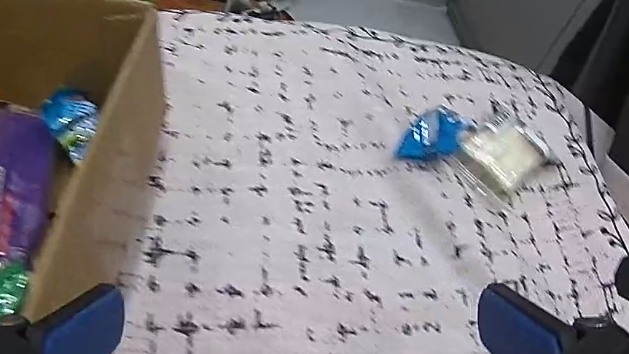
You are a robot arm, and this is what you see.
If one sentence says the pale snack is not left of centre and another says the pale snack is not right of centre, which sentence is correct, the first or the second?
the first
If you stood in front of the camera, facing it, which way, left or right, would you turn your head to look straight at the pale snack?
left
